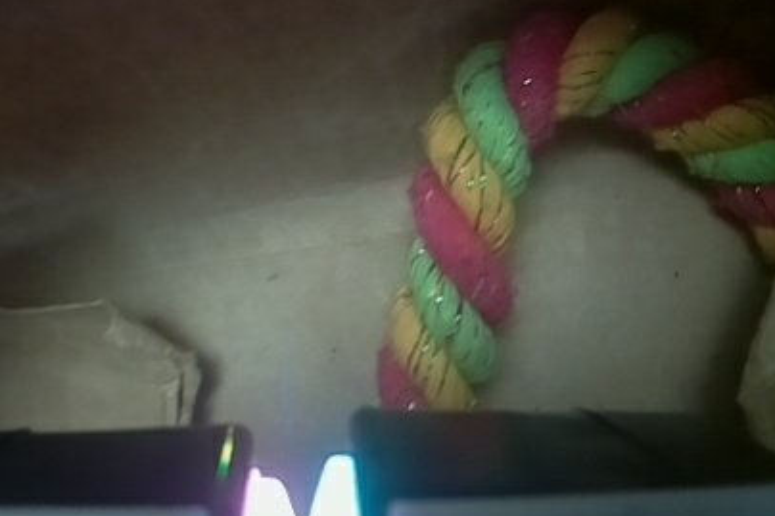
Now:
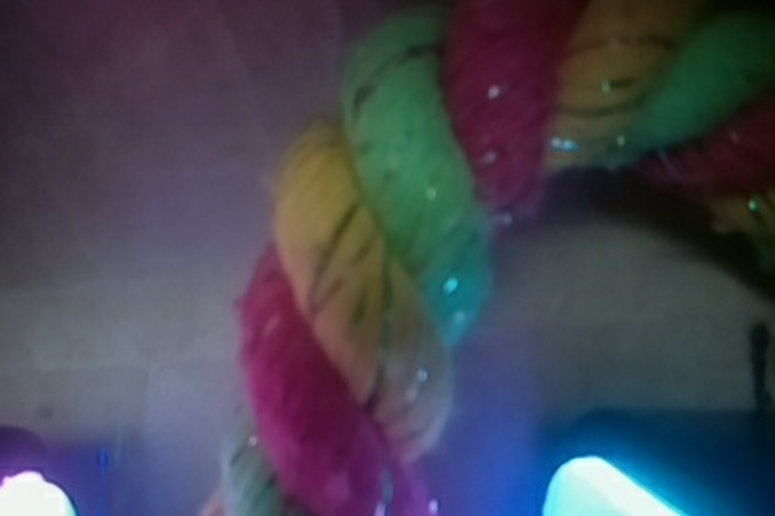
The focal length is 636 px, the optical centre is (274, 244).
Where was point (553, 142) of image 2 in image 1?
[557, 103]
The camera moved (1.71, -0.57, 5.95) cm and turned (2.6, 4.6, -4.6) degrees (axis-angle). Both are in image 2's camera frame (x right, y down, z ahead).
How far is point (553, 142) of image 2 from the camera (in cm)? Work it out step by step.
In image 1: (557, 103)
Lens distortion: small
Corrected for the turn = (557, 103) rotated by (-2.6, -4.6, 4.6) degrees = (505, 157)
Shift in x = 505 - 553 = -48 px
Pixels from centre = 505 - 274 = 231 px
Depth = (focal length × move right - pixels from centre × move ahead) / shift = (636 × 1.71 - 231 × 5.95) / (-48) = (1087.56 - 1374.45) / (-48) = -286.89 / (-48) = 6.0 cm
